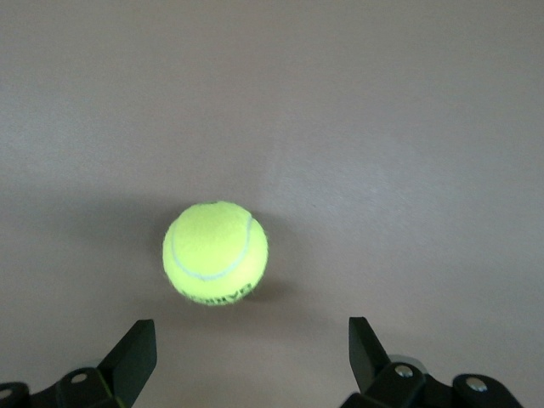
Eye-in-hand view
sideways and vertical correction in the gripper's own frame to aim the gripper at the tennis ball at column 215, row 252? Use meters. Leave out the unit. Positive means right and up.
[-0.022, 0.030]

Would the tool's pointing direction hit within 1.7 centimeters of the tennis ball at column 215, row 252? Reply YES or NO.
NO

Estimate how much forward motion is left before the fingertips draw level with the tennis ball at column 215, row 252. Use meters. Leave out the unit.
0.027

